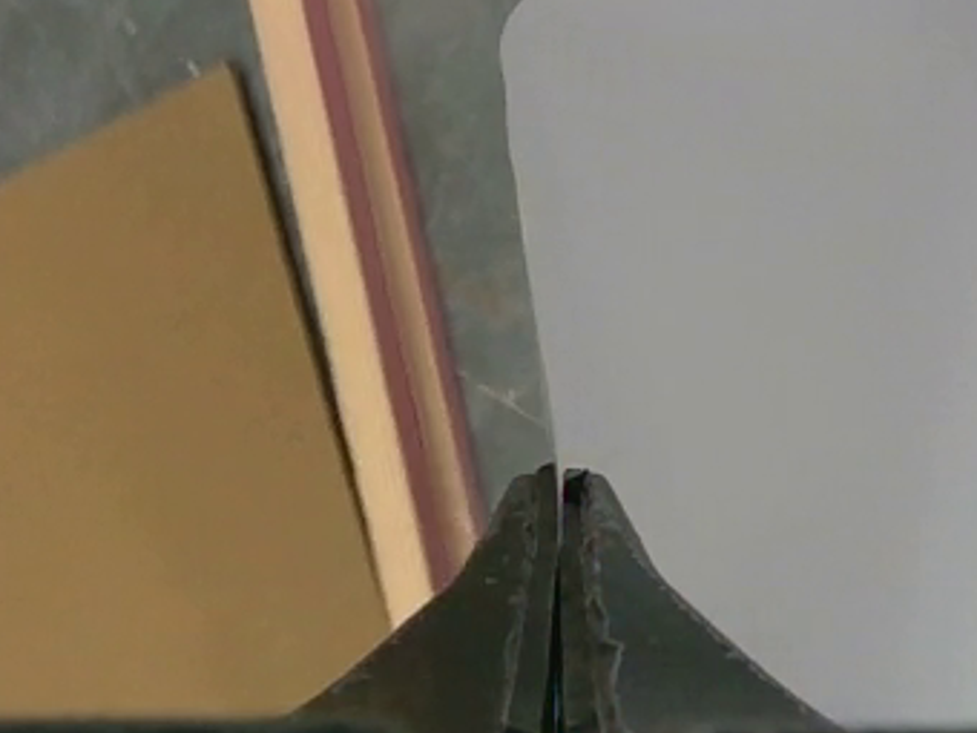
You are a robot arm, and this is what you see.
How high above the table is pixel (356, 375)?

about 19 millimetres

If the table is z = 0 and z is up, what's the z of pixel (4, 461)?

about 0 millimetres

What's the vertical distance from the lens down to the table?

about 242 millimetres

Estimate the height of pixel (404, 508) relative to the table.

about 20 millimetres

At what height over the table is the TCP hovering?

about 117 millimetres

